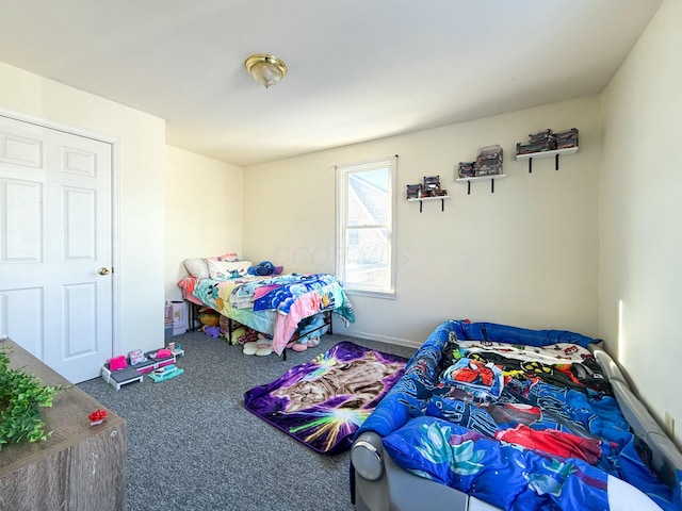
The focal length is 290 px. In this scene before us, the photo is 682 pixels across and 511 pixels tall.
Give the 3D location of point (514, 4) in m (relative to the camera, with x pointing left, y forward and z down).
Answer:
(-0.95, 1.61, -1.38)

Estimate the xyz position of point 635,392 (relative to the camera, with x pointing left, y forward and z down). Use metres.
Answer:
(-1.83, 1.82, 0.85)

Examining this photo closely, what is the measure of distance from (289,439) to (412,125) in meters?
3.15

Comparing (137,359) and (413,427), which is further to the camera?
(137,359)

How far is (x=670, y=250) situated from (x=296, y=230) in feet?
12.2

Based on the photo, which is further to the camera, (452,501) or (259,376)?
(259,376)

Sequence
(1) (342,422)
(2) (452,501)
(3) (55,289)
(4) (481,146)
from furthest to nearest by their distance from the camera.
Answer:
1. (4) (481,146)
2. (3) (55,289)
3. (1) (342,422)
4. (2) (452,501)

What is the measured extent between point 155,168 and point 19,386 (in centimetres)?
266

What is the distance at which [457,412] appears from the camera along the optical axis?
1.58 m

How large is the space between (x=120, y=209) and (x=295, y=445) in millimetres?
2654

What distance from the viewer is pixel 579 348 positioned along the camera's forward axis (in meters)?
2.35

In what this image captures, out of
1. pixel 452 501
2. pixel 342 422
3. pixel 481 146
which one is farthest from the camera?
pixel 481 146

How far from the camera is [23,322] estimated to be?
7.54ft

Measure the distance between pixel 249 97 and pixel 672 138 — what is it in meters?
2.86

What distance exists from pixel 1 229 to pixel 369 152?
3481 mm

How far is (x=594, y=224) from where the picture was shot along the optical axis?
2.61m

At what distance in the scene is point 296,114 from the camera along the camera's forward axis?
2.96 meters

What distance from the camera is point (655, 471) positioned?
4.15 ft

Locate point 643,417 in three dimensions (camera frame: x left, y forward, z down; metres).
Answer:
(-1.53, 1.48, 0.82)

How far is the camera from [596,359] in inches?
84.6

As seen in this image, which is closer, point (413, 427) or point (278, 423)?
point (413, 427)

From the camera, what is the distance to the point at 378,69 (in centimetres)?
220

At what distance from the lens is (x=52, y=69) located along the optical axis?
224 cm
